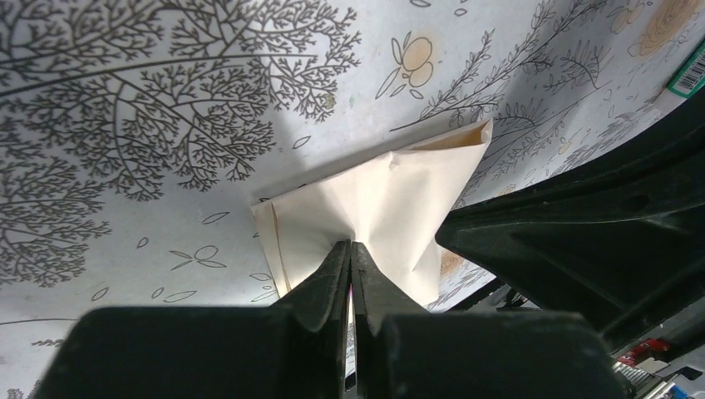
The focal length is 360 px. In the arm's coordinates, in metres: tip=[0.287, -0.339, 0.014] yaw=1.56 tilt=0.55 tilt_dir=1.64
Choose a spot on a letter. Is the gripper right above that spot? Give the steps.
Letter: at (374, 199)
Going straight down, the gripper lands at: (345, 244)
Offset right in the picture ~ 0.012 m
Offset up in the picture ~ 0.024 m
Picture right, in the arm's axes = (cos(yaw), sin(yaw)) = (cos(1.56), sin(1.56)) = (0.011, 1.000)
Picture up, in the arm's axes = (-sin(yaw), cos(yaw)) = (-1.000, 0.011)
Move = offset right * picture right + offset up * picture up = 0.012 * (0.011, 1.000) + 0.024 * (-1.000, 0.011) = (-0.024, 0.012) m
New position = tip + move = (0.287, -0.339) + (-0.024, 0.012) = (0.263, -0.327) m
Length of the move = sqrt((-0.024)**2 + 0.012**2) = 0.027 m
Lined up (within 0.02 m)? 0.027 >= 0.02, so no
